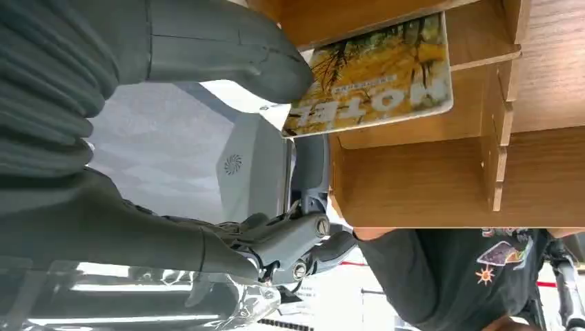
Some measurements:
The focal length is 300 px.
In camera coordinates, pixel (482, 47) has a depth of 0.115 m.
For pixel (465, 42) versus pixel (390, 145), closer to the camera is pixel (465, 42).
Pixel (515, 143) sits 0.194 m from the camera.
